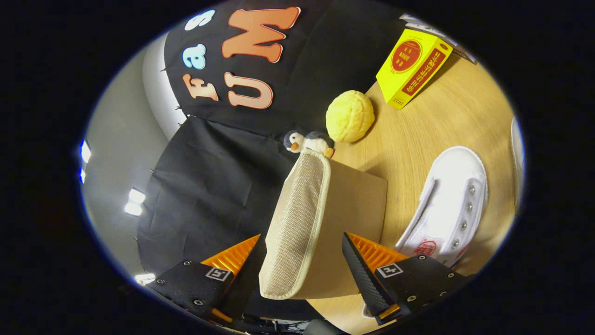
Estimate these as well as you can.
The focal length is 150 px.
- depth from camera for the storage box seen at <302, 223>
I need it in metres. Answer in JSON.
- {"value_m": 0.168}
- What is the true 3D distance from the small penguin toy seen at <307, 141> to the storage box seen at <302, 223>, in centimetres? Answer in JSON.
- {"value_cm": 49.5}
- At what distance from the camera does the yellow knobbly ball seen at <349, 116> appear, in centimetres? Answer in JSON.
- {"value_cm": 34.0}
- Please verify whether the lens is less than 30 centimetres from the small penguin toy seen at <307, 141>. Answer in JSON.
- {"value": false}
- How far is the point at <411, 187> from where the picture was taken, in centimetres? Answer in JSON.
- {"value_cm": 19.6}
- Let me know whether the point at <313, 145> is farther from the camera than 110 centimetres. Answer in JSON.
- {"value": false}
